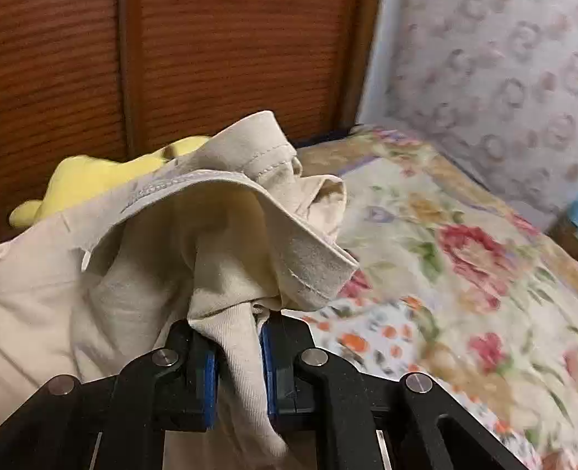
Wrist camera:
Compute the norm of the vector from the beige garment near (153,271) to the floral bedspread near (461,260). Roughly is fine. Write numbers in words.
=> Seventy-five centimetres
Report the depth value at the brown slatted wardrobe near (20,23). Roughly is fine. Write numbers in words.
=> Forty-one centimetres
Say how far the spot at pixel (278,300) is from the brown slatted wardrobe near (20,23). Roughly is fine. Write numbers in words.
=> Seventy-three centimetres
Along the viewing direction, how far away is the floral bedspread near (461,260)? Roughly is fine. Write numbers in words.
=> Seventy-two centimetres
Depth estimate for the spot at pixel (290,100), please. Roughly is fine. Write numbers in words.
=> One hundred two centimetres
